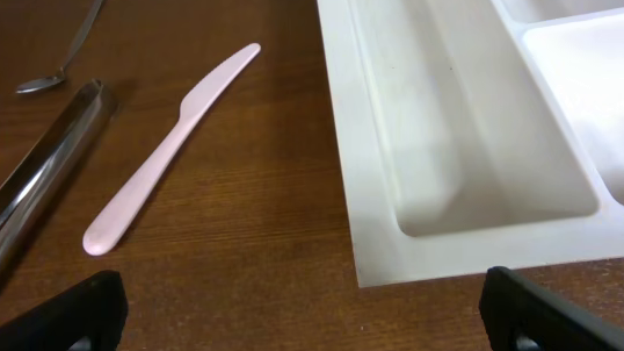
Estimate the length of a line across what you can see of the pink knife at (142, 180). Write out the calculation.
Physical size: about 16.4 cm
Edge pixels: (89, 252), (239, 51)
Apparent size = sqrt((239 - 89)^2 + (252 - 51)^2) = 251 px
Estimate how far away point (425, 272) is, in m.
0.14
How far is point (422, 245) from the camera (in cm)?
14.8
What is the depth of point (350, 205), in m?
0.16
